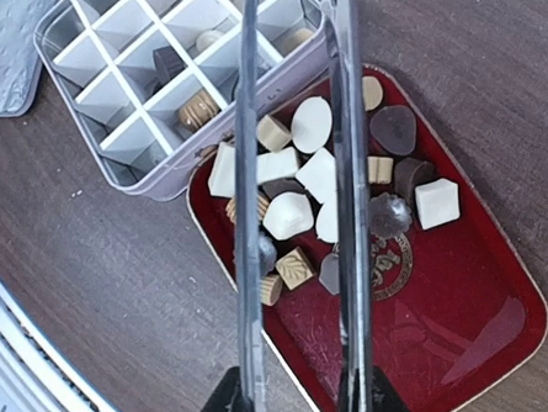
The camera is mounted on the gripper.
Prompt: Does the red tray seen at 459,311 appear somewhere other than left of the photo's centre?
Response: yes

Prompt: Pushing the red tray seen at 459,311 from its right side in the image, would it travel toward the middle or the edge of the photo?
Response: the middle

